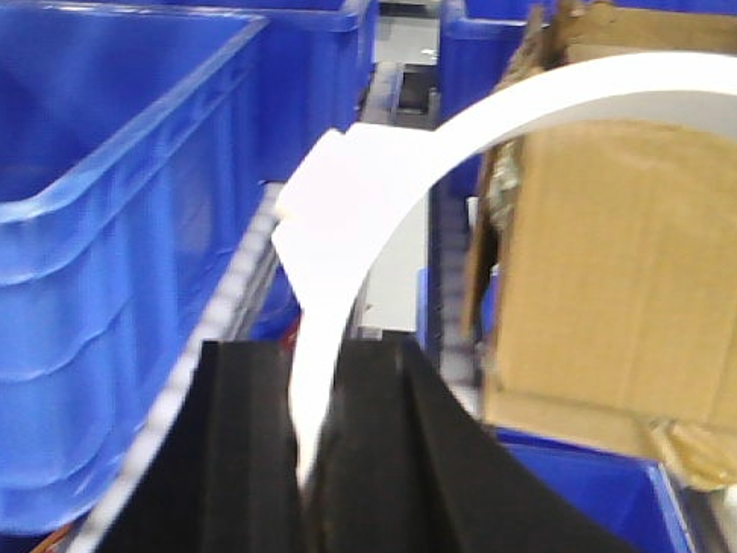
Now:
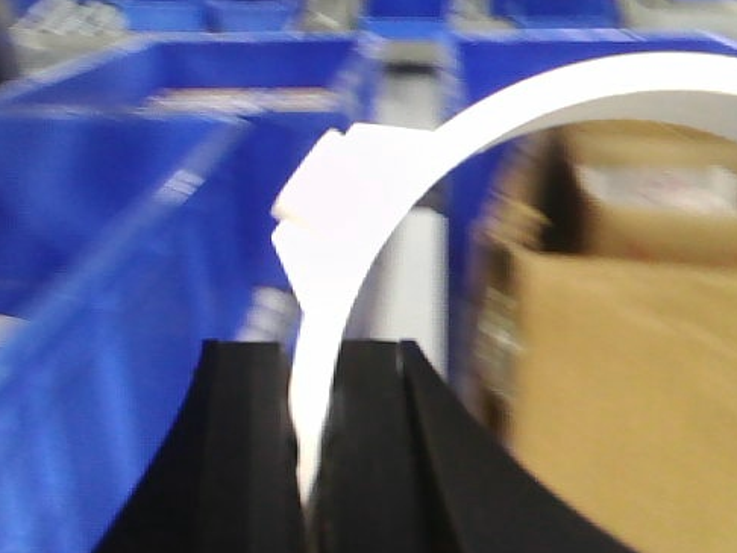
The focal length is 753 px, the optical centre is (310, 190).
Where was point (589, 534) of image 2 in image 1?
on the gripper
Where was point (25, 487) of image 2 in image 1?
[101, 286]
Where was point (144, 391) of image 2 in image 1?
[181, 241]
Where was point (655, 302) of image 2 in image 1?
[642, 146]
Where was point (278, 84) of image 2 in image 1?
[281, 2]
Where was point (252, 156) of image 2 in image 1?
[268, 54]
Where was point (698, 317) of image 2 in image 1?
[676, 159]
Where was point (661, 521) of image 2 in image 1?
[631, 337]
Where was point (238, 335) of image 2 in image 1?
[250, 219]
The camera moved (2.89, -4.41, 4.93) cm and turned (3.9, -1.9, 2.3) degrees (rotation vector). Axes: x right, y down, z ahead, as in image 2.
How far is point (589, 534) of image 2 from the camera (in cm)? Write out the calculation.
In image 1: it moves with the camera, so can't triangulate
Depth by eye ≈ 7.0 cm
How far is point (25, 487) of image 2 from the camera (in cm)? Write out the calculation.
In image 1: (101, 286)
Lens distortion: small
With the camera's turn undone = (101, 286) rotated by (-3.9, 1.9, -2.3) degrees = (130, 345)
Disparity in y = 345 - 487 = -142 px
Pixels from centre = 345 - 190 = 155 px
Depth = (focal length · move down - pixels from centre · move ahead) / disparity = (753 · (-4.41) - 155 · 4.93) / (-142) = (-3320.73 - 764.15) / (-142) = -4084.88 / (-142) = 28.8 cm
